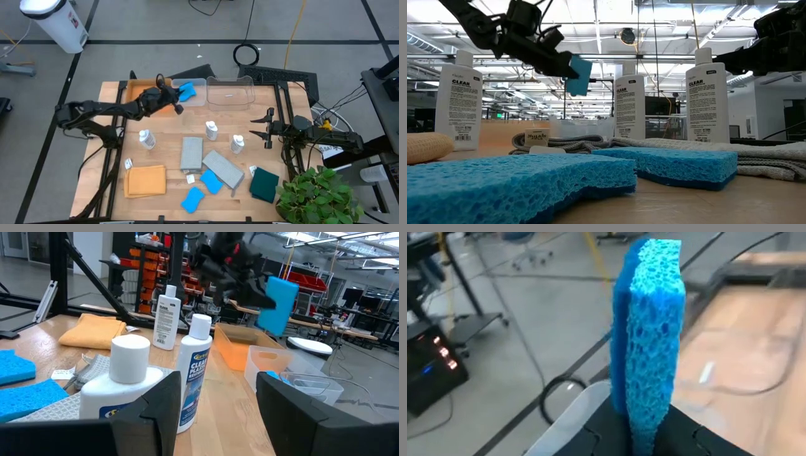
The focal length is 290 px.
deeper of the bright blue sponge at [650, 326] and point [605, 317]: Point [605, 317].
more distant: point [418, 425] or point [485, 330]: Point [485, 330].
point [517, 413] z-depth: 1.76 m.
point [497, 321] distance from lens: 3.10 m.
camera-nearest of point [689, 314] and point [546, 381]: Point [689, 314].
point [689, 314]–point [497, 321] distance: 2.90 m.
